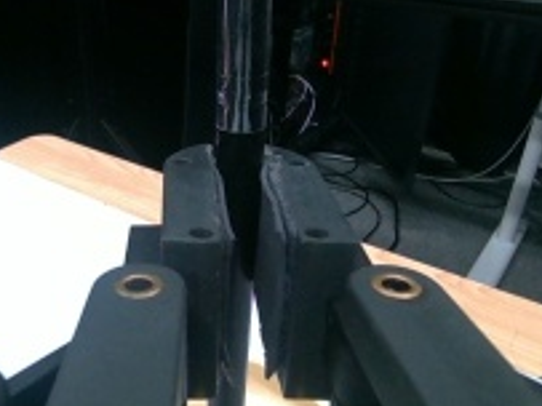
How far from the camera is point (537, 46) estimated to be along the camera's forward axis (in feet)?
5.727

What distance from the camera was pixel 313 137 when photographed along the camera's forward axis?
200.8cm

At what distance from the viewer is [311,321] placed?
0.081 metres

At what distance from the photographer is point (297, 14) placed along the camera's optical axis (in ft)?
6.248

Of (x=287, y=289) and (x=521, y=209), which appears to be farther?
(x=521, y=209)

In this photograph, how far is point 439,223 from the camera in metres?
1.830

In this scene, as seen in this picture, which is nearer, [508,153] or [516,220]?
[516,220]

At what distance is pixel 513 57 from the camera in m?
1.760

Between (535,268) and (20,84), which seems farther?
(535,268)

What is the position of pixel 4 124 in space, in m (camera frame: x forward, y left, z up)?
(1.352, 0.659, 0.194)

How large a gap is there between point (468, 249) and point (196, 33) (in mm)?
966

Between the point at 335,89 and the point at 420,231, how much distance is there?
56.5 centimetres

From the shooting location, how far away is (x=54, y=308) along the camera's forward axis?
1.185 feet

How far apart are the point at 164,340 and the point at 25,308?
0.337m

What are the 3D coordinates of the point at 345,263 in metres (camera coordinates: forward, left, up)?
(0.077, -0.009, -0.008)

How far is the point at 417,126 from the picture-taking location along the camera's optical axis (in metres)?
1.708

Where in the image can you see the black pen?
(241, 65)

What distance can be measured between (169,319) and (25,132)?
1.495 meters
